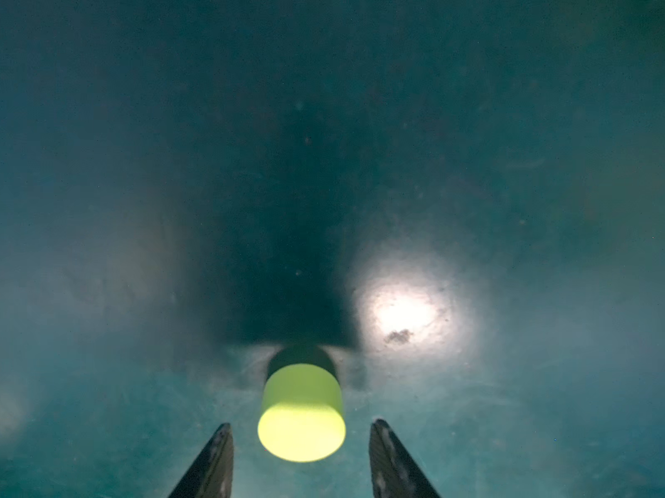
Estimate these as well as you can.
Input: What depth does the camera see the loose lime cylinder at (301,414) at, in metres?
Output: 0.087 metres.
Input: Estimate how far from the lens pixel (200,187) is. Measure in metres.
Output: 0.076 metres.
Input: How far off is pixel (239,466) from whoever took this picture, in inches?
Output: 4.7 inches.
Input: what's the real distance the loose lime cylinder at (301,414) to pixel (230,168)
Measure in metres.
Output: 0.074 metres.
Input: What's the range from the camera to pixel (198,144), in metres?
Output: 0.072 metres.
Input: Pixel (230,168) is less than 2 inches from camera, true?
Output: No.
